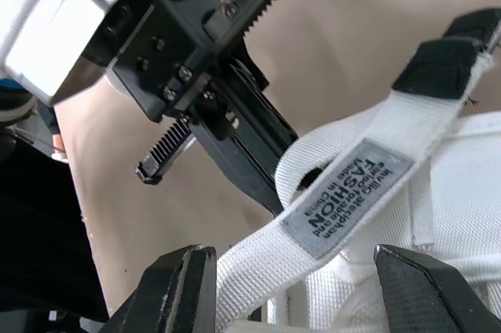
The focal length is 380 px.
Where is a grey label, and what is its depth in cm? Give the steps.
Position in the image: (329, 212)
Opposite edges: (299, 242), (386, 150)
Size in the image = √((386 - 299)² + (242 - 150)²) = 127 px
Real size ≈ 3.4 cm
Distance from the camera = focal length × real size / size in the image = 380 × 3.4 / 127 = 10.2 cm
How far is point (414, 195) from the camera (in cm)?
10.7
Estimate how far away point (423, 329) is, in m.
0.075
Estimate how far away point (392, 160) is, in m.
0.099
